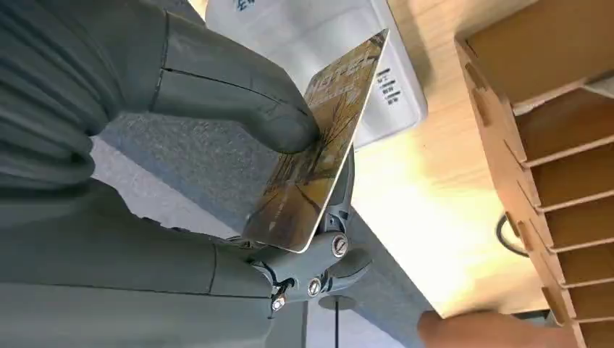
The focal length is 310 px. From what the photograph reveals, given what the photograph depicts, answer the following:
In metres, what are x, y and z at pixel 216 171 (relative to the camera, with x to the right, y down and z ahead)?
(-0.398, -0.020, 1.365)

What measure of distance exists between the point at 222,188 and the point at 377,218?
1231 mm

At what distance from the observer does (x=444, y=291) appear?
419 mm

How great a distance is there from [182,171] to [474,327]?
1.254m

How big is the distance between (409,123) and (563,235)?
0.320ft

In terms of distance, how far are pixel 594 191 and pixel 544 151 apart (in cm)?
3.0

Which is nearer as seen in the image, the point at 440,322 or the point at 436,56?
the point at 436,56

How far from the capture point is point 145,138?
125.3 cm

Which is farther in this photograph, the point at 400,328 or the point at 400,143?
the point at 400,328

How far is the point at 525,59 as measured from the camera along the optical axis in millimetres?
142

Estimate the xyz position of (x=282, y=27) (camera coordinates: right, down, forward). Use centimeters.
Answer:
(-1.3, -8.0, 17.0)

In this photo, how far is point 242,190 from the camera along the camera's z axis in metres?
1.448

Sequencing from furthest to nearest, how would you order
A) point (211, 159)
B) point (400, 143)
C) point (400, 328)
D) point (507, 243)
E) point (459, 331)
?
point (400, 328) > point (211, 159) > point (459, 331) > point (507, 243) > point (400, 143)

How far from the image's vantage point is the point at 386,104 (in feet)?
0.598

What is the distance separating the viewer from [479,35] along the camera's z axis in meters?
0.173

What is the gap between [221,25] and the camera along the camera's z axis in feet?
0.573

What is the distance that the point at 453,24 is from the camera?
6.85 inches
